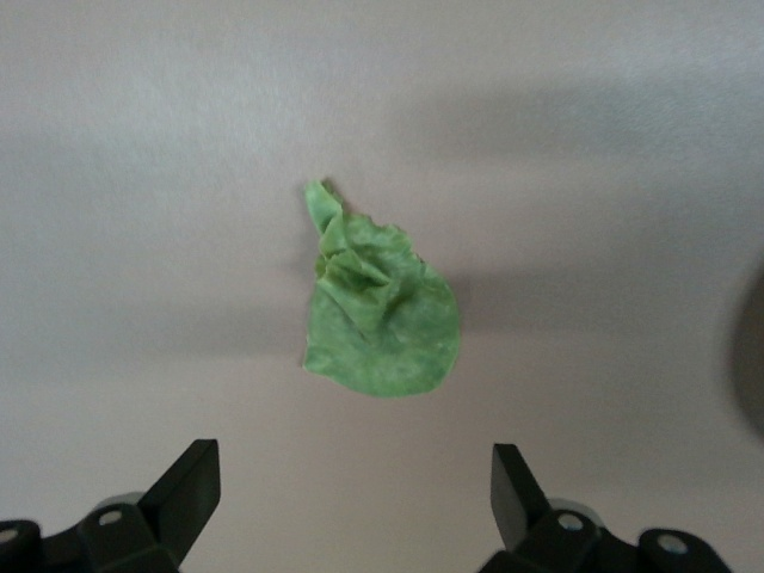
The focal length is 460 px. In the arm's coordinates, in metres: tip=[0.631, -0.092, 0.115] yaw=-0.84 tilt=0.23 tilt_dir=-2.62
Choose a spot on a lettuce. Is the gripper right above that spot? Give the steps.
Lettuce: pixel (380, 313)
Going straight down, the gripper lands at: (376, 341)
Offset right in the image ~ 0.003 m
Offset up in the image ~ 0.020 m
Image right, in the arm's axes = (cos(yaw), sin(yaw)) = (cos(-0.84), sin(-0.84)) = (0.667, -0.745)
Image up, in the arm's axes = (-sin(yaw), cos(yaw)) = (0.745, 0.667)
Move = offset right * image right + offset up * image up = 0.003 * (0.667, -0.745) + 0.020 * (0.745, 0.667) = (0.017, 0.011) m
New position = tip + move = (0.631, -0.092) + (0.017, 0.011) = (0.648, -0.081) m
Length of the move = sqrt(0.017**2 + 0.011**2) = 0.02025 m
Lined up (within 0.02 m)? 0.02025 >= 0.02, so no
